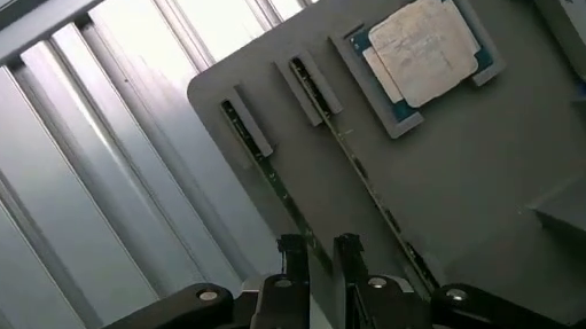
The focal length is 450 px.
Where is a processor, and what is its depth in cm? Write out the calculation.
Pixel: (423, 51)
Opposite edges: (372, 80), (468, 22)
Apparent span = sqrt((468 - 372)^2 + (80 - 22)^2) = 112 px
Actual span: about 5.2 cm
Depth = focal length * actual span / apparent span = 450 * 5.2 / 112 = 20.9 cm
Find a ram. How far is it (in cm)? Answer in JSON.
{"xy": [354, 164], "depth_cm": 21.4}
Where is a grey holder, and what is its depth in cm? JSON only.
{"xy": [500, 162], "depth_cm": 22.2}
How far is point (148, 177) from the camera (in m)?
0.225
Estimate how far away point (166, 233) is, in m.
0.225
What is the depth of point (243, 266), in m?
0.226
